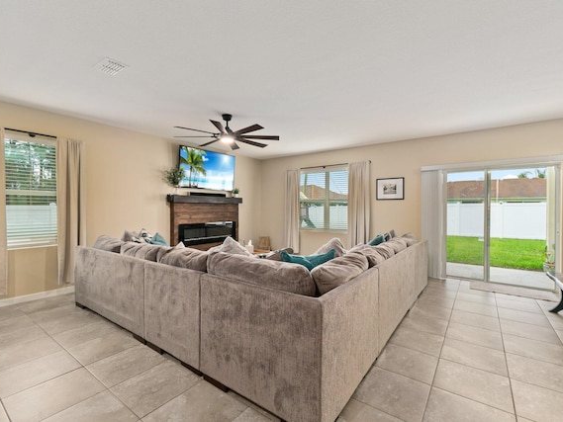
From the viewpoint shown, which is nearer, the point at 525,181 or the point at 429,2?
the point at 429,2

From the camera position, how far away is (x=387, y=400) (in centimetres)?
175

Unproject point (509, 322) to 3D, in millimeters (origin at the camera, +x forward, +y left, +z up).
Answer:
(2925, -2513, -1232)

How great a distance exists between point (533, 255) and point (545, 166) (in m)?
1.48

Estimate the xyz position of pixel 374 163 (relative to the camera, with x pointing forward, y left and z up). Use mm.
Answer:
(5541, -1932, 986)

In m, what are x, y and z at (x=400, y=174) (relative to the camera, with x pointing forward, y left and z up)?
(5.23, -2.33, 0.72)

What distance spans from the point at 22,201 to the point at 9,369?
2463mm

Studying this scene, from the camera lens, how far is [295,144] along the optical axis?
5597 mm

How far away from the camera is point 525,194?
14.2 feet

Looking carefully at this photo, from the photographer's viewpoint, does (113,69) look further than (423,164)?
No

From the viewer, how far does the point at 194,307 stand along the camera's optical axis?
6.67ft

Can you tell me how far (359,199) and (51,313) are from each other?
5.20m

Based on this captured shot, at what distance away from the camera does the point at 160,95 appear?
324 cm

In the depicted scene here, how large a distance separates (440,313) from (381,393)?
5.98ft

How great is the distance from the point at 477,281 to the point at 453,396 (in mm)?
3543

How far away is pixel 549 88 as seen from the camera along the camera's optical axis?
2.90 metres

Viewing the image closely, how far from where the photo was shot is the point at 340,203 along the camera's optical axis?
6106 millimetres

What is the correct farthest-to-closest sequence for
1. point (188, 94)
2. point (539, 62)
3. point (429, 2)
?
point (188, 94) → point (539, 62) → point (429, 2)

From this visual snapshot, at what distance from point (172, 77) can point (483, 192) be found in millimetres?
5017

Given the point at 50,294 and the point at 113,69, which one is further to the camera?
the point at 50,294

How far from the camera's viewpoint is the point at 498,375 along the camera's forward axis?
2013 mm

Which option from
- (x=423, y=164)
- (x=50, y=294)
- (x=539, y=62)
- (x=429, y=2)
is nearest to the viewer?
(x=429, y=2)

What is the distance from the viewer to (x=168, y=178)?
208 inches
